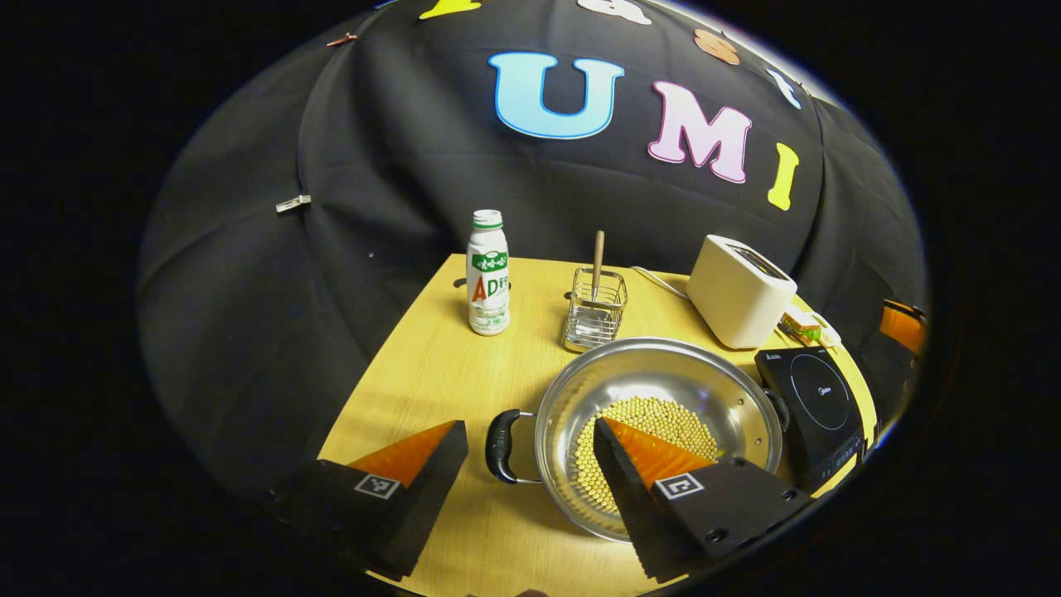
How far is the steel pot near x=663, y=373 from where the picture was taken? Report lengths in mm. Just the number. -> 300
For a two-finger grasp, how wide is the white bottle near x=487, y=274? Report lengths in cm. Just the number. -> 5.4
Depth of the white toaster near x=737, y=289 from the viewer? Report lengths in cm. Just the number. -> 37.5
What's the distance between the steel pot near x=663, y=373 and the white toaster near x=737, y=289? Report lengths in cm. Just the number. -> 24.6
